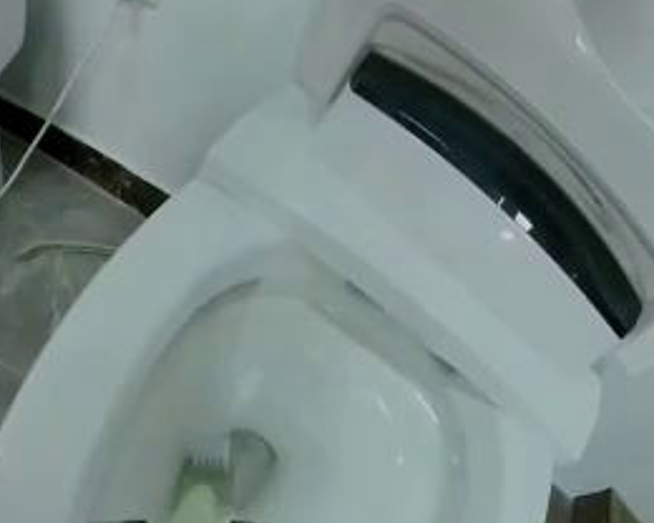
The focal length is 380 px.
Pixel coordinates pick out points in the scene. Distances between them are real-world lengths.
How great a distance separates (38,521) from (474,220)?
0.32m

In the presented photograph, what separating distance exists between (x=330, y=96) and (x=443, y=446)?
32.3cm

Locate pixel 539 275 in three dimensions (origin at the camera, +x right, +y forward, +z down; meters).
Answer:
(0.160, 0.291, 0.006)

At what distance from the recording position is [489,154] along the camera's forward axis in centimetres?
28.1

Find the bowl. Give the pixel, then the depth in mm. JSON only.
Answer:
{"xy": [386, 418], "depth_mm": 390}

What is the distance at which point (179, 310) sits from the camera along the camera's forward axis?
0.710ft

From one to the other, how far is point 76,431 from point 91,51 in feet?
2.00

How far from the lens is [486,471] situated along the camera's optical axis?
29.7 centimetres

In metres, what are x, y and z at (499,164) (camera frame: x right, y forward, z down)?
(0.123, 0.281, -0.069)

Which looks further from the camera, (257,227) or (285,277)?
(285,277)

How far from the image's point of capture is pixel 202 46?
1.645 feet

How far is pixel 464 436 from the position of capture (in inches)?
13.09

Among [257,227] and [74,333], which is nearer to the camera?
[74,333]

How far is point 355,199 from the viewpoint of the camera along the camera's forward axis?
11.74 inches

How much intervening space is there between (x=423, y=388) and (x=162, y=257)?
28.9 centimetres

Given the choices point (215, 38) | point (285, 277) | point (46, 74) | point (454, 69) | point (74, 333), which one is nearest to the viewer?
point (74, 333)

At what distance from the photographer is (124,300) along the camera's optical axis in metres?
0.19

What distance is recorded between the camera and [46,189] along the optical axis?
0.64m
